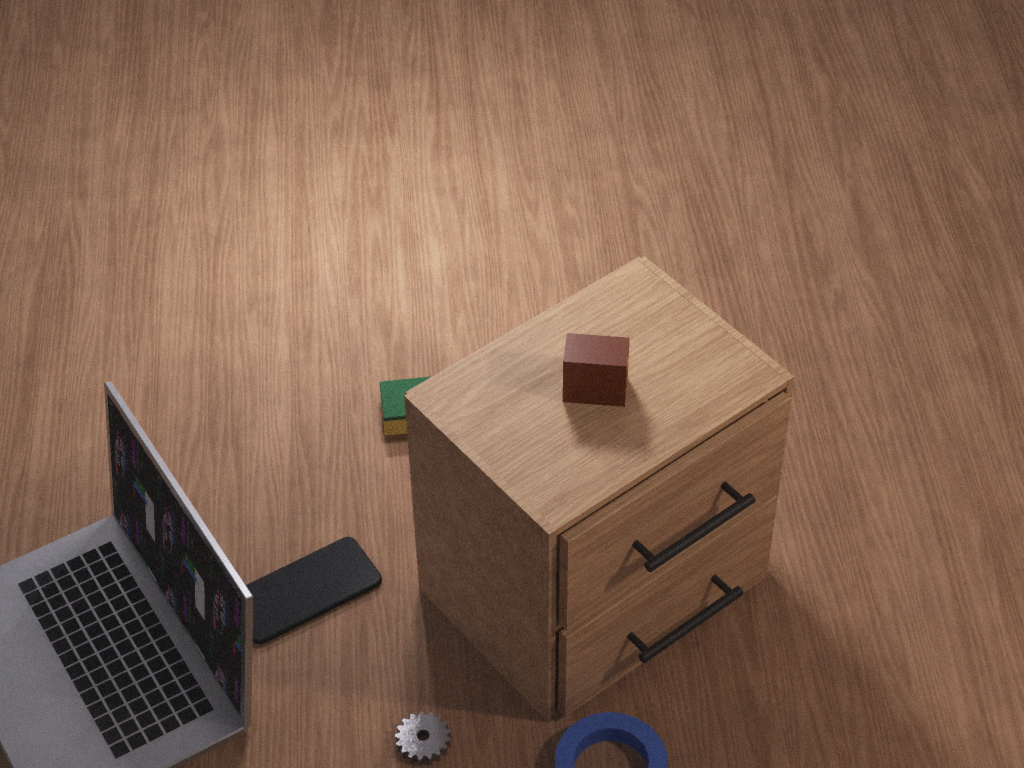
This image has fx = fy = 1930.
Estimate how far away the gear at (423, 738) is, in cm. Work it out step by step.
True span ≈ 5.7 cm
Endpoints: (395, 738), (450, 738)
Span in pixels = 450 − 395 = 55 px
Depth = focal length × true span ÷ span in pixels = 1930 × 5.7 ÷ 55 = 200.0 cm
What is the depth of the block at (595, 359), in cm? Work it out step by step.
True span ≈ 6.8 cm
Endpoints: (593, 403), (597, 335)
Span in pixels = √((597 − 593)² + (403 − 335)²) = 68 px
Depth = focal length × true span ÷ span in pixels = 1930 × 6.8 ÷ 68 = 193.0 cm
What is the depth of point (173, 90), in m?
2.73
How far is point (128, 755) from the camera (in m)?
1.98
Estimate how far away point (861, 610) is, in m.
2.10
